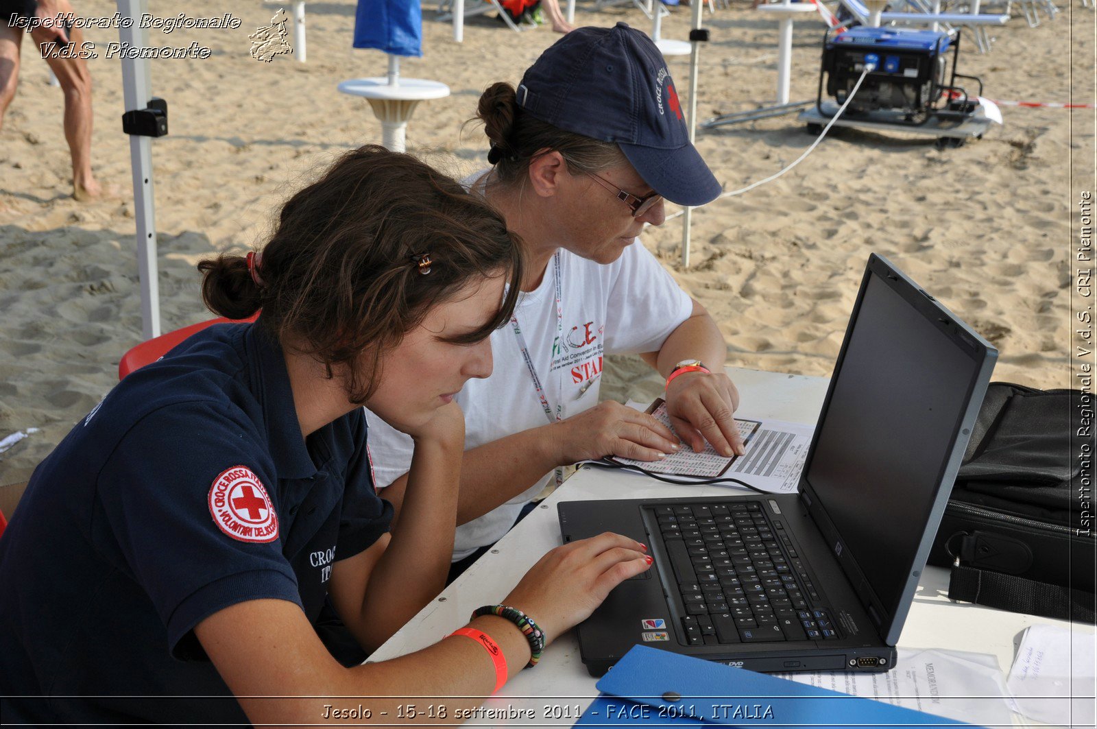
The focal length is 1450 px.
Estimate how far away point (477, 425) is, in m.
1.651
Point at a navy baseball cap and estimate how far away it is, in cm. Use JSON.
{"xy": [621, 107], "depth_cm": 155.9}
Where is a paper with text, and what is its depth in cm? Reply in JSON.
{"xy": [751, 468], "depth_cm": 156.4}
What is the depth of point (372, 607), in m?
1.458
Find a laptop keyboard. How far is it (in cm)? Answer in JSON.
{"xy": [740, 577], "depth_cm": 132.4}
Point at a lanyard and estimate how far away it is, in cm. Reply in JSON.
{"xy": [535, 368], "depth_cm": 169.3}
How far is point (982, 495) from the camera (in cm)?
136.2
